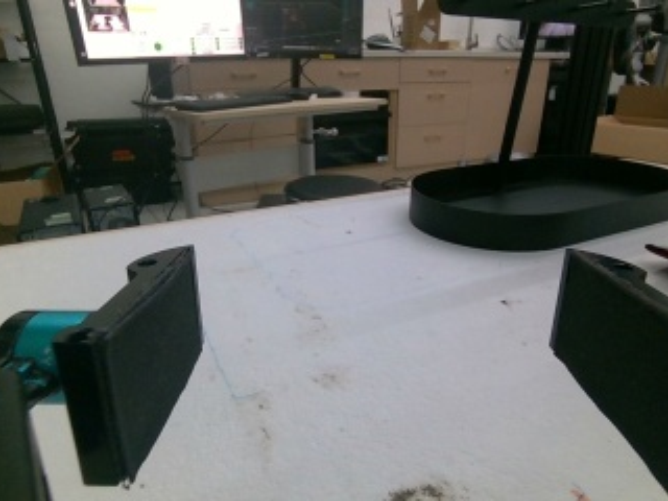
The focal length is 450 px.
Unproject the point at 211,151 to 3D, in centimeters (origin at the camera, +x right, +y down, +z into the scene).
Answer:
(-66.4, -53.9, 246.1)

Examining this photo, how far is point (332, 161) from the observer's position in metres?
2.423

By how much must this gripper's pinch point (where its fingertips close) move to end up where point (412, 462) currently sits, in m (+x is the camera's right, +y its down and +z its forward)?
(0.020, 0.072, 0.056)

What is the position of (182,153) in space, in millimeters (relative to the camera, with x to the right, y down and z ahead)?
(-594, -381, 1774)

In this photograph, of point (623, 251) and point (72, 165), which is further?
point (72, 165)

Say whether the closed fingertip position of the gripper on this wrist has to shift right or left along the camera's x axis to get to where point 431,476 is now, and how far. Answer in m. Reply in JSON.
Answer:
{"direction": "right", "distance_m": 0.026}

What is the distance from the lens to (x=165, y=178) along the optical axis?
8.741ft

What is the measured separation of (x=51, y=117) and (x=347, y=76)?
5.220ft

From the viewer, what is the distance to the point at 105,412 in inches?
2.50

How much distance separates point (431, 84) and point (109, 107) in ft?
6.405

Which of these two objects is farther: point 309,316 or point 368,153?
point 368,153

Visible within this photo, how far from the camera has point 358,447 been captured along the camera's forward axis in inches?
6.91

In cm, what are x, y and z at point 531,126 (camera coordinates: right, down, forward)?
(117.7, -74.1, 269.8)

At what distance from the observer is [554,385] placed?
207 millimetres

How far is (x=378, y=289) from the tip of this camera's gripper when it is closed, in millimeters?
185

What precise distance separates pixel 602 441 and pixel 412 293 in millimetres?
137

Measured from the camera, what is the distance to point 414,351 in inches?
9.19

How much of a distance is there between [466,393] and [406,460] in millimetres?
49

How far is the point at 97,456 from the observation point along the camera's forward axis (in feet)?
0.215

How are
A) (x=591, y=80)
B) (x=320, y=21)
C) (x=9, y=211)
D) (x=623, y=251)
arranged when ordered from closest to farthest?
(x=623, y=251) → (x=591, y=80) → (x=320, y=21) → (x=9, y=211)

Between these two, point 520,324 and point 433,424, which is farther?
point 520,324

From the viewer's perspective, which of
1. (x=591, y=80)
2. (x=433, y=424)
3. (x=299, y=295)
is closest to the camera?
(x=433, y=424)

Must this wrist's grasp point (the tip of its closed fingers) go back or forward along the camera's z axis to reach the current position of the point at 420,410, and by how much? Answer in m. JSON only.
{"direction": "forward", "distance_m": 0.081}

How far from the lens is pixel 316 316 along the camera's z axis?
26.7cm

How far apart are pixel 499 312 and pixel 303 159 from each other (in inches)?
75.86

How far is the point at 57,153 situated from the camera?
250.1 centimetres

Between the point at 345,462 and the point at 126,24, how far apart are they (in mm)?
1683
